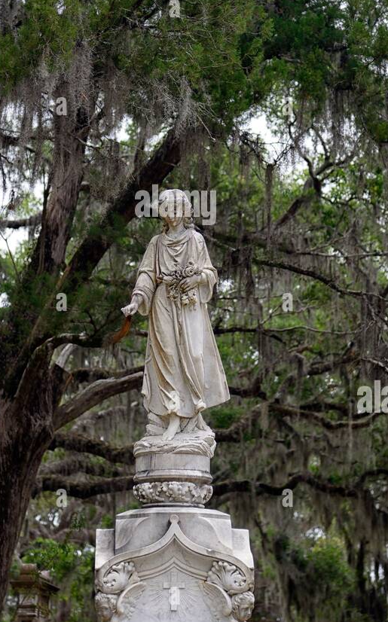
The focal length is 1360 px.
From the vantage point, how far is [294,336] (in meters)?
16.8

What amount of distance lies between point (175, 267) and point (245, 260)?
4.56m

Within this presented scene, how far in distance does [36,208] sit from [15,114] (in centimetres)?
1111

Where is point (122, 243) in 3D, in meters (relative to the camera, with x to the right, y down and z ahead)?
(-0.70, -0.66, 13.26)

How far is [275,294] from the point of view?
55.4 ft

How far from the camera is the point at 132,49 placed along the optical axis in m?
11.7

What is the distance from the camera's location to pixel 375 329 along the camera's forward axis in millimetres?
13930

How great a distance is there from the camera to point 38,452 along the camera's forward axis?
1389cm

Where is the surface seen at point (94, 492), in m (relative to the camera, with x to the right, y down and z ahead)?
(-1.17, 2.13, 16.13)

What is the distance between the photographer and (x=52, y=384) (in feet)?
46.1

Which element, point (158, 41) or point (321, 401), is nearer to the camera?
point (158, 41)

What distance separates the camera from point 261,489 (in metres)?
17.3

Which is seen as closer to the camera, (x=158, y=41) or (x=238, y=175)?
(x=158, y=41)

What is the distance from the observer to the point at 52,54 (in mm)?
11148

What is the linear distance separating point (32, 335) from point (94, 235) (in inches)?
45.9

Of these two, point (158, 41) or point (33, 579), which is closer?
point (158, 41)

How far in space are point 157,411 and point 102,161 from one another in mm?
4093

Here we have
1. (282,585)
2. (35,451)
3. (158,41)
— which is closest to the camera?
(158,41)

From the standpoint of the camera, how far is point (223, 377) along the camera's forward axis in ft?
30.7

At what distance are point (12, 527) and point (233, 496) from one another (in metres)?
4.96

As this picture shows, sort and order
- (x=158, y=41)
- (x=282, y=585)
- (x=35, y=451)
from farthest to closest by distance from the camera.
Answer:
(x=282, y=585), (x=35, y=451), (x=158, y=41)

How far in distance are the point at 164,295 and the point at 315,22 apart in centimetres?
467

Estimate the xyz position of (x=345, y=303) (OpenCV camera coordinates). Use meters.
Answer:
(1.70, -0.09, 15.34)
